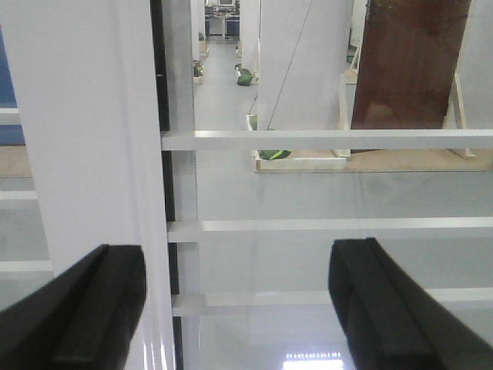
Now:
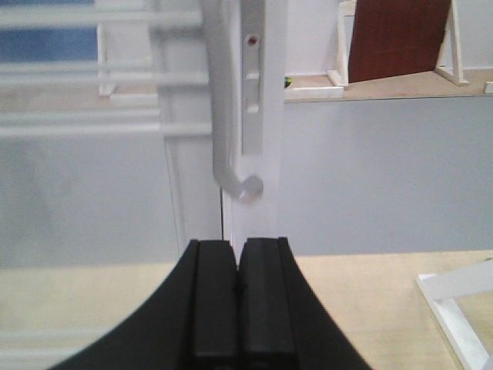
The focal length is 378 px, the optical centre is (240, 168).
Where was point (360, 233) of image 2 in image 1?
hidden
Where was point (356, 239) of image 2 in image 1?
hidden
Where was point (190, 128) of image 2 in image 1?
hidden
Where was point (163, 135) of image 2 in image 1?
hidden
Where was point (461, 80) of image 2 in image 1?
[467, 154]
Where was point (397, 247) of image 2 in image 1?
hidden
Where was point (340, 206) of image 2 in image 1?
hidden
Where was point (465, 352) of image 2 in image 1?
out of view
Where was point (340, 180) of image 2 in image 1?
hidden
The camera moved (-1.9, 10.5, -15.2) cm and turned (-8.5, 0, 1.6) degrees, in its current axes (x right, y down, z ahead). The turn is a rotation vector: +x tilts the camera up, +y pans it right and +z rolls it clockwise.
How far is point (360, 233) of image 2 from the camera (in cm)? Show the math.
Match in image 1: hidden, so can't triangulate
Depth by eye ≈ 153.2 cm
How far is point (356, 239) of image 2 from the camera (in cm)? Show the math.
Match in image 1: hidden, so can't triangulate
Depth by eye ≈ 150.5 cm
